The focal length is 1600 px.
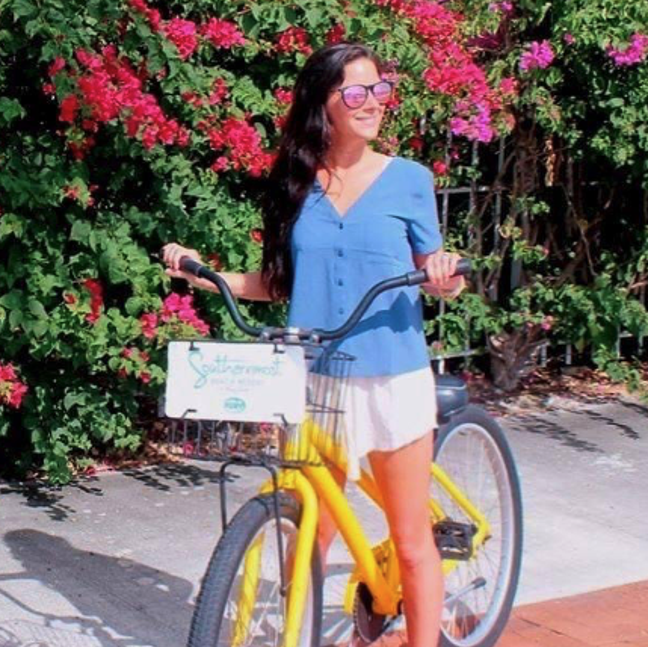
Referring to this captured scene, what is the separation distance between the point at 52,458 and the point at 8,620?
1144 millimetres

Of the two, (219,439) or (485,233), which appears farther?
(485,233)

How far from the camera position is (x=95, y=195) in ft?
20.4

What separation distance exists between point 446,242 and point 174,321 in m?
2.31

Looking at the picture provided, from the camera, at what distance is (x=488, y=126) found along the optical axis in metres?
7.30

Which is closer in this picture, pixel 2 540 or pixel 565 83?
pixel 2 540

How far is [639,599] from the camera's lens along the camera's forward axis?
568 centimetres

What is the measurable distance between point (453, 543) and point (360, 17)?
251 cm

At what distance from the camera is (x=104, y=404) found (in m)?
6.34

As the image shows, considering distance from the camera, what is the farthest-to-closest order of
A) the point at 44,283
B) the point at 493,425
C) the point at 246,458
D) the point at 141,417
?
the point at 141,417 > the point at 44,283 > the point at 493,425 > the point at 246,458

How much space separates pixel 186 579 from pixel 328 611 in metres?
0.61

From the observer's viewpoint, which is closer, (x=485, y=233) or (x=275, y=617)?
(x=275, y=617)

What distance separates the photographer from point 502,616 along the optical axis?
5.09 m

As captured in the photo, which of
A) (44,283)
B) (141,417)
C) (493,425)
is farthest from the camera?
(141,417)

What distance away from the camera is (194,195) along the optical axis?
6.24 metres

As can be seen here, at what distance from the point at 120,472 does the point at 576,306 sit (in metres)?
2.54

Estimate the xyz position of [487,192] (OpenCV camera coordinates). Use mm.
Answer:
(835, -669, 8200)

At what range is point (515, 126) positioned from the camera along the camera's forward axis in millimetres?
8058

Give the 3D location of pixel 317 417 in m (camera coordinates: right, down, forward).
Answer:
(-0.02, 0.24, 4.14)

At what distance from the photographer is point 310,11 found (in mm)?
6221

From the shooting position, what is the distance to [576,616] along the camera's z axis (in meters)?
5.48

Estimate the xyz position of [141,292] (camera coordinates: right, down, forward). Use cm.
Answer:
(-69, -12, 603)

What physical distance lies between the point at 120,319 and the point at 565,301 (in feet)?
9.51
